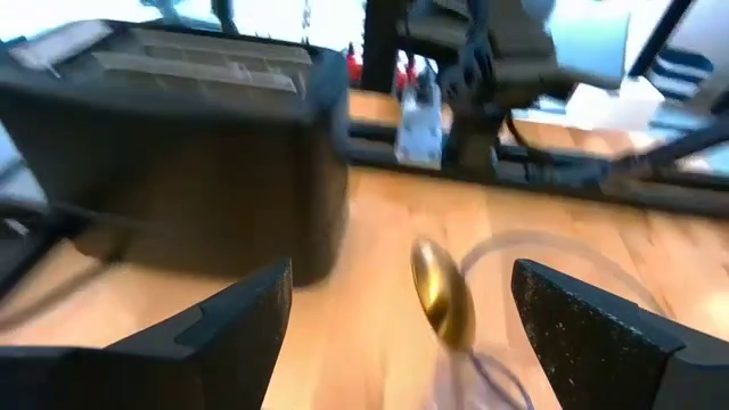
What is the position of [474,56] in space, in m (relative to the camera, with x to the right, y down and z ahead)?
(0.097, -0.139, 0.334)

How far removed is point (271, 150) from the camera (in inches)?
8.50

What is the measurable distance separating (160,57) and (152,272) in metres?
0.17

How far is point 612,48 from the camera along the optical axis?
2.007 feet

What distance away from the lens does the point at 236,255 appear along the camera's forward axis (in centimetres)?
27.8

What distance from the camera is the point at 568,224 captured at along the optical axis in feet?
1.29

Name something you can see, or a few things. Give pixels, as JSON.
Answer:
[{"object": "small spoon", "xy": [442, 289]}]

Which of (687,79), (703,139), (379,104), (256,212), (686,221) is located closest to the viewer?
(256,212)

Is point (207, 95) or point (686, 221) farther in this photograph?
point (686, 221)

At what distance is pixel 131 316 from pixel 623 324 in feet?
1.03

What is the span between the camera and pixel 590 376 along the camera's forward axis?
74mm

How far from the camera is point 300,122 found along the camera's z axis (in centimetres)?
20.9

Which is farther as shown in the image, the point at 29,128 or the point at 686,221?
the point at 686,221

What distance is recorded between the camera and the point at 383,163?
424mm

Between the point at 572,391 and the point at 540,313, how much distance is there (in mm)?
18

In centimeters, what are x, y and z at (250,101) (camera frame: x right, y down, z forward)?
(-6.8, -6.2, 21.2)

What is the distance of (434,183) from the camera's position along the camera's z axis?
1.387 ft

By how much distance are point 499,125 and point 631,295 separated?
0.20 meters
